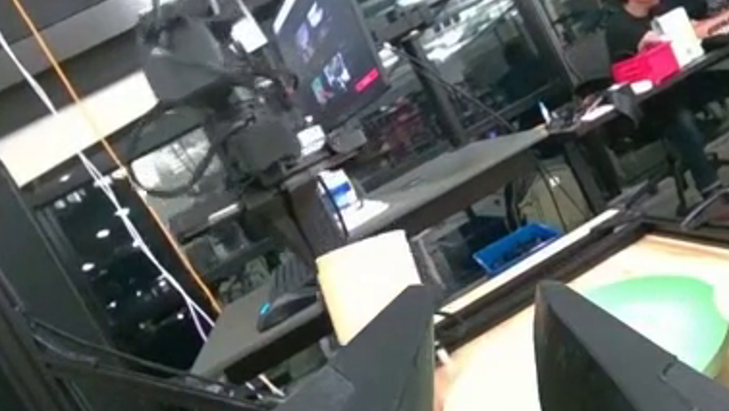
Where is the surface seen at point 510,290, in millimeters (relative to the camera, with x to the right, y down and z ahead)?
(208, 120, 871)

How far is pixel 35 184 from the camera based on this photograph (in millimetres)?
3640

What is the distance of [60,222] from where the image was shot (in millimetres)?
3620

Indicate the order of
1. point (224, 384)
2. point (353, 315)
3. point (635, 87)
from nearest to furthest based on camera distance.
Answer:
point (353, 315) < point (224, 384) < point (635, 87)

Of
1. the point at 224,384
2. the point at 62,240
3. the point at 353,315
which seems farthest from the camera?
the point at 62,240

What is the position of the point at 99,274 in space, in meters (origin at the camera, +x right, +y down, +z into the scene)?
(-1.471, 0.387, 3.626)

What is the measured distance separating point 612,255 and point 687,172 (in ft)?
8.277

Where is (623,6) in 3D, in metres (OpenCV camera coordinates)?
(1.271, -0.973, 2.927)

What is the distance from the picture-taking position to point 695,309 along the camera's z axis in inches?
19.81

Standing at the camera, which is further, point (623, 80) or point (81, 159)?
point (81, 159)

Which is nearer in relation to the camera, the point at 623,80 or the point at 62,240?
the point at 623,80

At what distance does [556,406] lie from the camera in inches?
3.40

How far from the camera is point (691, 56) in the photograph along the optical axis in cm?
268.1

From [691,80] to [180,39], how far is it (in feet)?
9.983

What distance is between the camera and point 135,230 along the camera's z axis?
3.576 meters

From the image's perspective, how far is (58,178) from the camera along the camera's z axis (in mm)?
3632

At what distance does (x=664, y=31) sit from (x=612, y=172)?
0.754m

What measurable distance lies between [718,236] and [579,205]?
2.762 metres

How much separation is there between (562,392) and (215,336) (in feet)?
4.432

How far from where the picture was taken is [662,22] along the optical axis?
266.5 centimetres

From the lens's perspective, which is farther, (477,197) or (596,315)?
(477,197)

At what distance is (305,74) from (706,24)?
7.040 feet

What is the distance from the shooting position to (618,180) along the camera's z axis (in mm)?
3156
